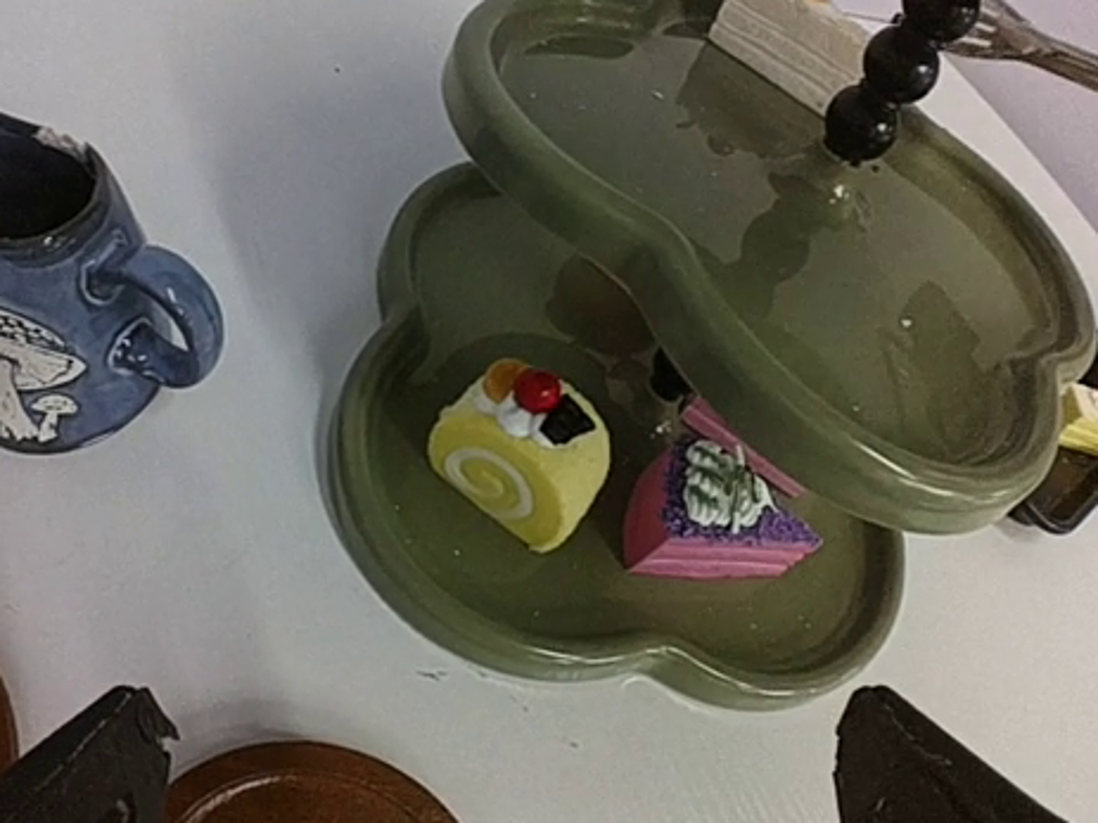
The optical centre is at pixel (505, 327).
- Report x, y, z in millimetres for the pink-purple slice, relative to the camera, with axes x right, y down, z forward.
= (74, 66, 278)
- Where in 3D space is the yellow roll, relative to the camera? Use the camera axes x right, y down, z forward and give the answer in millimetres.
= (4, 40, 256)
